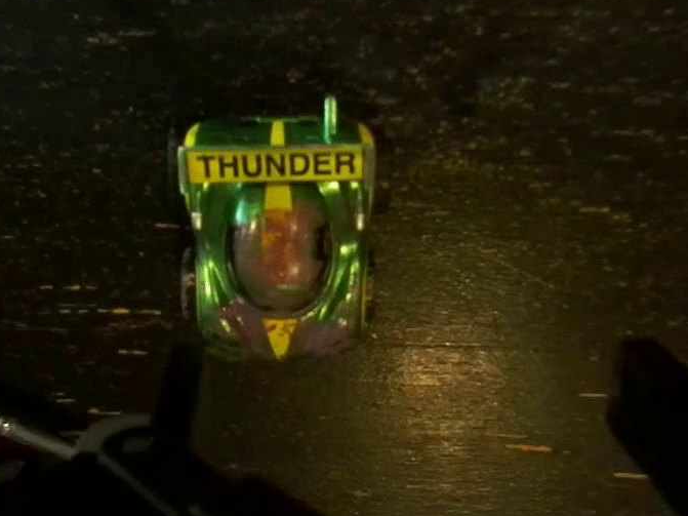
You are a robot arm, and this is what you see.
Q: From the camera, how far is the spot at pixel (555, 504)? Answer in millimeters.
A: The spot at pixel (555, 504) sits about 292 mm away.
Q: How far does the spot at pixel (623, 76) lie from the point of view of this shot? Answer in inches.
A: I'd estimate 9.6 in.
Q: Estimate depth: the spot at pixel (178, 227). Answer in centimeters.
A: That's 24.9 cm.
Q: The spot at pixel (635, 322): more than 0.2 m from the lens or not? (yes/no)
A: yes
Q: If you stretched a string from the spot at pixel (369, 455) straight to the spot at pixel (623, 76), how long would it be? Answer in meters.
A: approx 0.156 m
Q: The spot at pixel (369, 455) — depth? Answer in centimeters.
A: Close to 28.2 cm.
